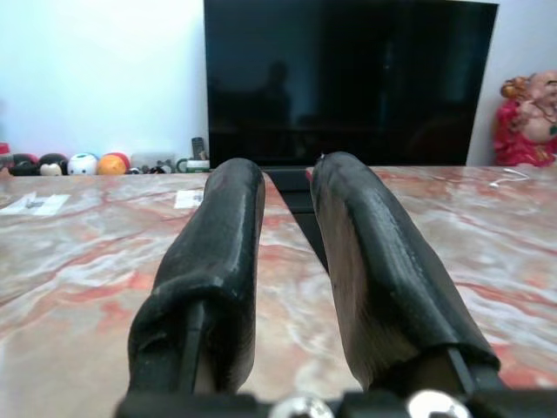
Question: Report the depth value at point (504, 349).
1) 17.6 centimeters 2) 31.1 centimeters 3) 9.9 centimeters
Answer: 2) 31.1 centimeters

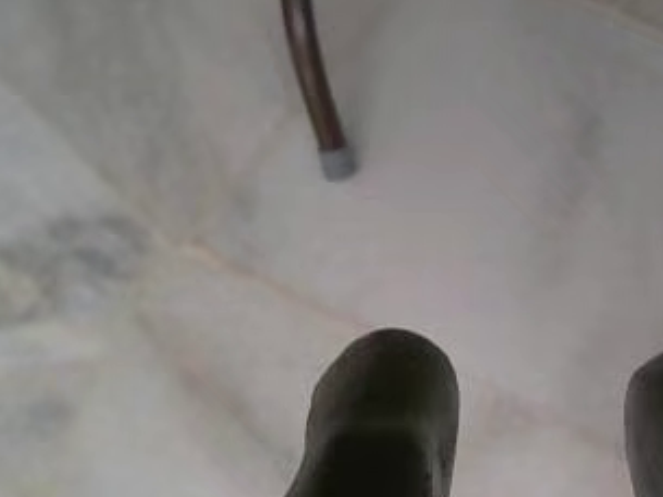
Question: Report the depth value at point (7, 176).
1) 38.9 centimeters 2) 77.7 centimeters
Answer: 2) 77.7 centimeters

